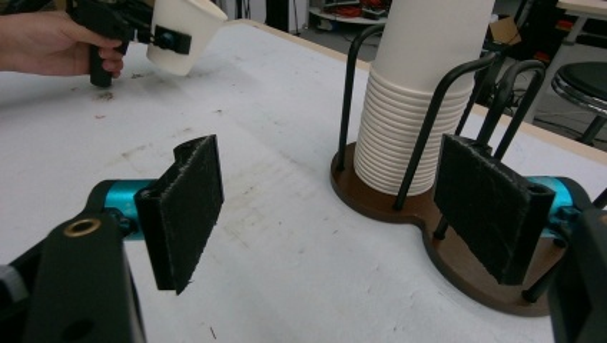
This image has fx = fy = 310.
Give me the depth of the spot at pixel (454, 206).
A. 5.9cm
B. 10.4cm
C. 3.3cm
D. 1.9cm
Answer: B
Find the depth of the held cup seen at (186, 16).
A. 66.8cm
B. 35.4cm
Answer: B
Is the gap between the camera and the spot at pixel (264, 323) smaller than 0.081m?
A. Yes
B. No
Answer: B
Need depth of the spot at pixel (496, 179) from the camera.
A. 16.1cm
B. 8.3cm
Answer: B
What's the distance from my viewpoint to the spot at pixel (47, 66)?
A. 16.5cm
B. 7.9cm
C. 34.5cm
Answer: C
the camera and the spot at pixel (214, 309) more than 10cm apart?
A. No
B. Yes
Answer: B
